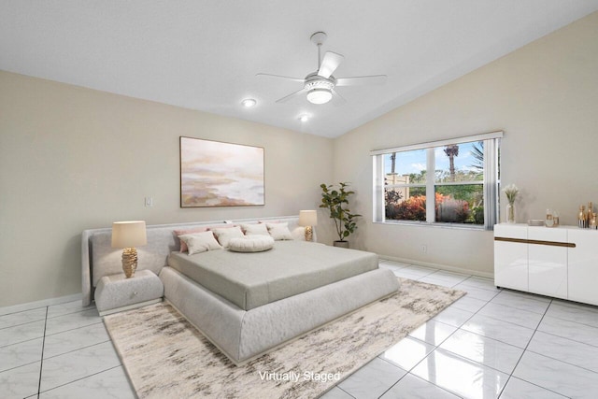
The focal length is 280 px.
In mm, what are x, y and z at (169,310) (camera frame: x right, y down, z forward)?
(-1441, 1238, 3100)

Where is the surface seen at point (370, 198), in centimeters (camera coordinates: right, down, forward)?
(147, -2, 573)

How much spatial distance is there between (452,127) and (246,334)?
4364 millimetres

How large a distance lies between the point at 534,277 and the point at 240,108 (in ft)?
15.3

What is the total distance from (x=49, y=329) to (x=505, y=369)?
3944 mm

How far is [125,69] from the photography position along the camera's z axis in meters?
3.19

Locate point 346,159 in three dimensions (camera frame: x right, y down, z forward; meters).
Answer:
(1.05, -0.89, 6.19)

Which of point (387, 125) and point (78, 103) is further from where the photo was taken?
point (387, 125)

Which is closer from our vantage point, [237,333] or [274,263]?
[237,333]

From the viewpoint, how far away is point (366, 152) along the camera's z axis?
227 inches

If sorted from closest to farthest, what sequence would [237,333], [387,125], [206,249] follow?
[237,333], [206,249], [387,125]

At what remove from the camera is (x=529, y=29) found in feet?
11.3

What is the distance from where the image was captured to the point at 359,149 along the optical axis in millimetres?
5898

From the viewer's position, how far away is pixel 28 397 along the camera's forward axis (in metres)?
1.77

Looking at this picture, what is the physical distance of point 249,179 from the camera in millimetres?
4941

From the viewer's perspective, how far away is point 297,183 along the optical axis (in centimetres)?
576

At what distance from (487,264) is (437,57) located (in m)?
3.11

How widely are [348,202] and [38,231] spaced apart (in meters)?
4.97

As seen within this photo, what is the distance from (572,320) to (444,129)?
3029 millimetres

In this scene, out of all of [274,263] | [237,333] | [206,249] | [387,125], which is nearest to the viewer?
[237,333]

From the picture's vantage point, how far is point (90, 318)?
293 centimetres

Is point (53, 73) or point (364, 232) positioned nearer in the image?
point (53, 73)

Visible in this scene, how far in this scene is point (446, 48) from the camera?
354cm
